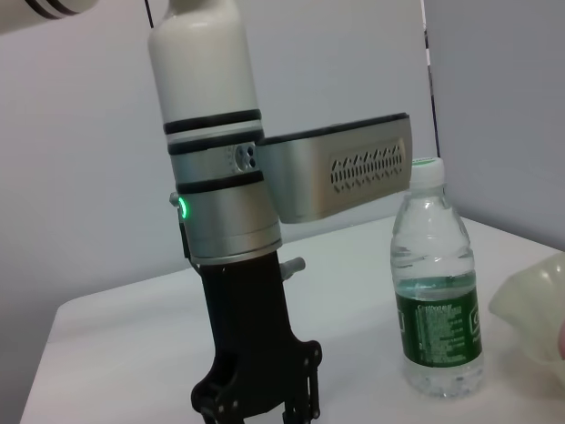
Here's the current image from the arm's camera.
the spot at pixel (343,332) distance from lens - 54.2 cm
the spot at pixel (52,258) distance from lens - 79.4 cm
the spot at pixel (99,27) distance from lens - 74.4 cm
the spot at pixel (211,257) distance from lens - 31.1 cm
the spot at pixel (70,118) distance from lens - 76.0 cm
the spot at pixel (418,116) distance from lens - 87.3 cm
